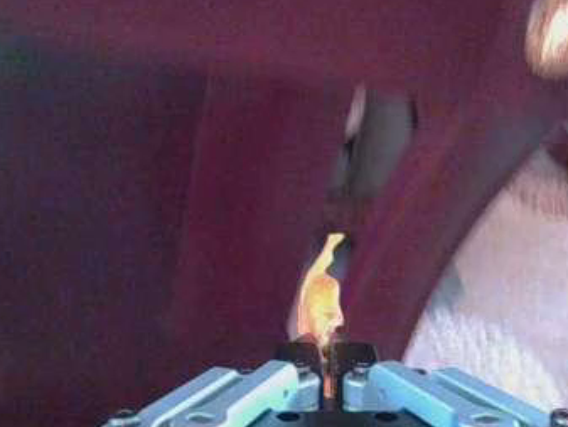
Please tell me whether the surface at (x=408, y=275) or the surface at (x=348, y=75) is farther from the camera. the surface at (x=408, y=275)
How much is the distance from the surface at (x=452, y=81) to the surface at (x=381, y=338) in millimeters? 255 mm
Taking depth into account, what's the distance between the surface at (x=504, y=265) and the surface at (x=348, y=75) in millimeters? 1262 mm
